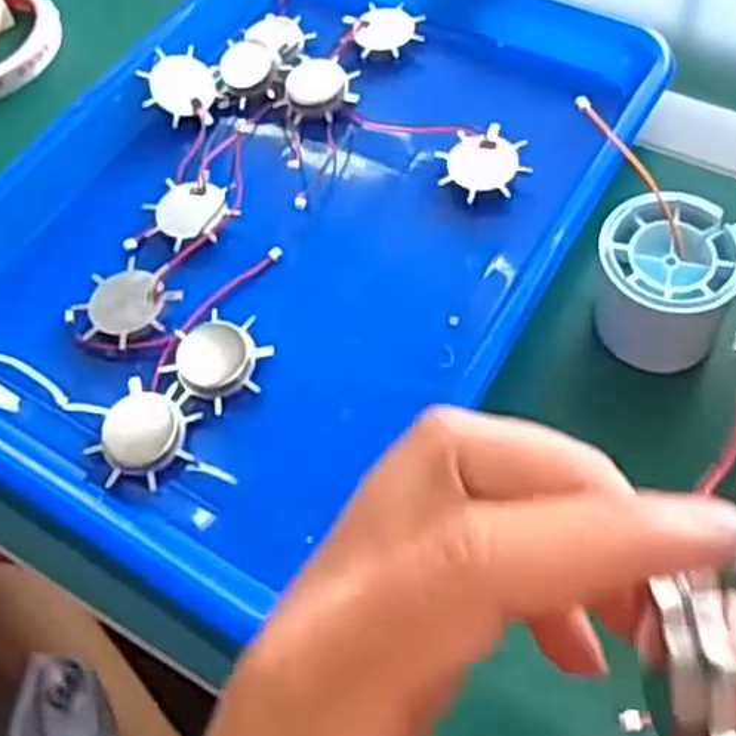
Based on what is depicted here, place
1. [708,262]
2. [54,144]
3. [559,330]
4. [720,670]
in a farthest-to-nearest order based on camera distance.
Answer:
[54,144]
[559,330]
[708,262]
[720,670]

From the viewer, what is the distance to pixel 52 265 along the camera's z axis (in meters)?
0.439

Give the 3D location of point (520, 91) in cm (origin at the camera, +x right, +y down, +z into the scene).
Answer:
(7.8, -14.2, 45.3)

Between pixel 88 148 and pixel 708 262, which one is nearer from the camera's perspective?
pixel 708 262

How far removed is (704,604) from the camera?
0.170 m

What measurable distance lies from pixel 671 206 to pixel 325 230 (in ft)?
0.515

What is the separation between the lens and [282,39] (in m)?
0.471

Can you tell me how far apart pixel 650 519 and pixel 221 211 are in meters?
0.305

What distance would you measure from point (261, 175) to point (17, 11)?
0.689ft

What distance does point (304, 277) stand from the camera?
0.414m

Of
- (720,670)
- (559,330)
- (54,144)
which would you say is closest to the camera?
(720,670)

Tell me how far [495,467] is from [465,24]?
0.350 metres

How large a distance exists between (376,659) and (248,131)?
1.112ft

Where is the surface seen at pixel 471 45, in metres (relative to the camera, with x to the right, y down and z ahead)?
(0.056, -0.173, 0.472)

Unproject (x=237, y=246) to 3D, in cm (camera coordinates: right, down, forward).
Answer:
(-5.9, -5.7, 42.1)

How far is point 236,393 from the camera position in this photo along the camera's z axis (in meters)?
0.386

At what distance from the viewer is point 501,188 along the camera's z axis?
41.5 cm

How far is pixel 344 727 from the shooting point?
0.166 metres

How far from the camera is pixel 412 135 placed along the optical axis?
0.447m

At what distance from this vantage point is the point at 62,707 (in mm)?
249

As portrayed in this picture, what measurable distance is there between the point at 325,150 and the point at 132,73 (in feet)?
0.350

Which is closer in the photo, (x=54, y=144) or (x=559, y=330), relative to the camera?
(x=559, y=330)
